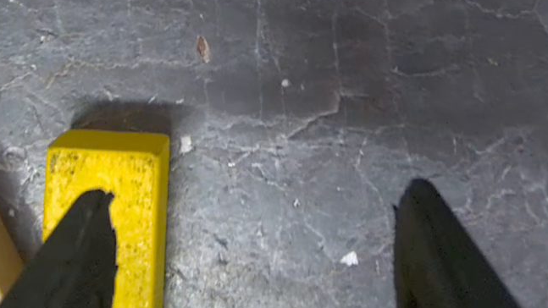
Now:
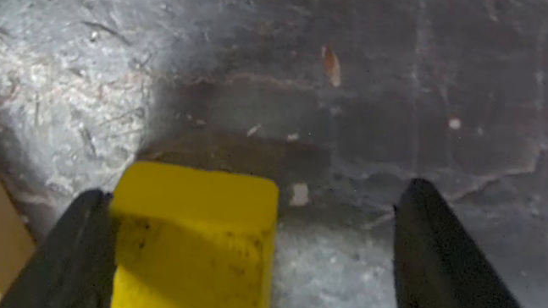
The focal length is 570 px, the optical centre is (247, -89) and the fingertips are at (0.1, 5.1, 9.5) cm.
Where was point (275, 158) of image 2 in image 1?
[168, 118]
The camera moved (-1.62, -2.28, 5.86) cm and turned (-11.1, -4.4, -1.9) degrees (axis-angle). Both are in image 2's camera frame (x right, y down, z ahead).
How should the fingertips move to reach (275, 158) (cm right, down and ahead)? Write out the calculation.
In image 1: (168, 118)
Lens distortion: small
With the camera's turn undone = (168, 118) rotated by (11.1, 4.4, 1.9) degrees = (210, -3)
Shift in y = -3 - 158 = -161 px
Pixels from centre = -3 - (-89) = 86 px
Depth = (focal length × move down - pixels from centre × move ahead) / shift = (570 × (-2.28) - 86 × 5.86) / (-161) = (-1299.6 - 503.96) / (-161) = -1803.56 / (-161) = 11.2 cm
Right of the camera ≈ 0.6 cm
Down from the camera ≈ 4.5 cm
Offset = (right, down, depth) - fingertips = (0.6, 4.5, 11.2) - (0.1, 5.1, 9.5) = (0.5, -0.6, 1.7) cm
Between the fingers? no
